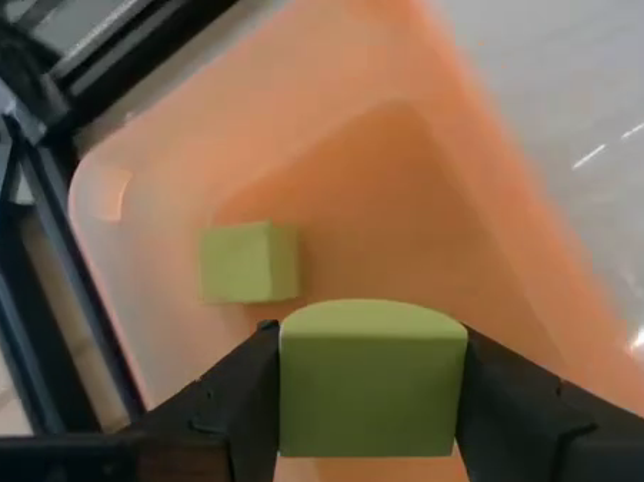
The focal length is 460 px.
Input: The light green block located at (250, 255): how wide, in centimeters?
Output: Approx. 4.1cm.
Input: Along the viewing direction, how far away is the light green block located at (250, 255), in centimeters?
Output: Approx. 17.7cm.
